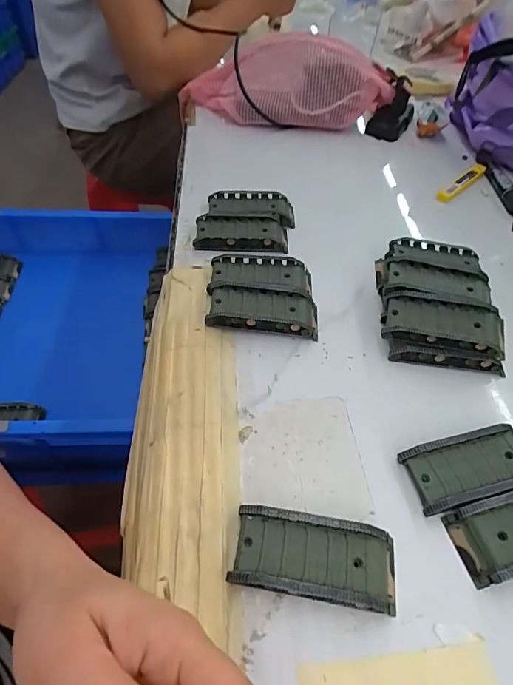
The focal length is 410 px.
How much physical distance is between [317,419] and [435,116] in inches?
22.08

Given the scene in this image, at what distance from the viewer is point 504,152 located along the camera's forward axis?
0.563m

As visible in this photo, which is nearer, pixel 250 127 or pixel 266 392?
pixel 266 392

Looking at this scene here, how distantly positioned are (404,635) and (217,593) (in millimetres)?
108

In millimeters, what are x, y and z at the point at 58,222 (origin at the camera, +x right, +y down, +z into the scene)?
(-298, -181, 623)

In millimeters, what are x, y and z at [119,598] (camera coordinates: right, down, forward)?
(-58, 108, 175)

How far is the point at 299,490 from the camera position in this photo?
11.10 inches

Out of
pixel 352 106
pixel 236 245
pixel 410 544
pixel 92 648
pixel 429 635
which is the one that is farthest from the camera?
pixel 352 106

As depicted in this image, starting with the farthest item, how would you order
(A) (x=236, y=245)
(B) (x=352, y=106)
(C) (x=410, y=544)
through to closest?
(B) (x=352, y=106)
(A) (x=236, y=245)
(C) (x=410, y=544)

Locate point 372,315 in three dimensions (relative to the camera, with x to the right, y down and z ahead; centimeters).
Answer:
(10.7, -2.5, 38.2)

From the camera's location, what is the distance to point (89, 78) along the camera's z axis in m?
0.801

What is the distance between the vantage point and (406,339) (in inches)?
13.67

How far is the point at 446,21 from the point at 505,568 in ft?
3.365

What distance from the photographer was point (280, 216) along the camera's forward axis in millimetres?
451

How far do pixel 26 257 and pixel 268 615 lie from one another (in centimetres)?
61.8

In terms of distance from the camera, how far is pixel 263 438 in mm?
304

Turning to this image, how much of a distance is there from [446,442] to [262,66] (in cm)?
61.4

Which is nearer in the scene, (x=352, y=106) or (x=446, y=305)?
(x=446, y=305)

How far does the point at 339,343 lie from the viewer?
36.4 centimetres

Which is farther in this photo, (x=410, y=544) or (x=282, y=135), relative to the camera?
(x=282, y=135)

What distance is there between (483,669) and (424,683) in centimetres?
3.5

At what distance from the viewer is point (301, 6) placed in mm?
1005

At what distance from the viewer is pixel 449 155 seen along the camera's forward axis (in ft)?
2.085
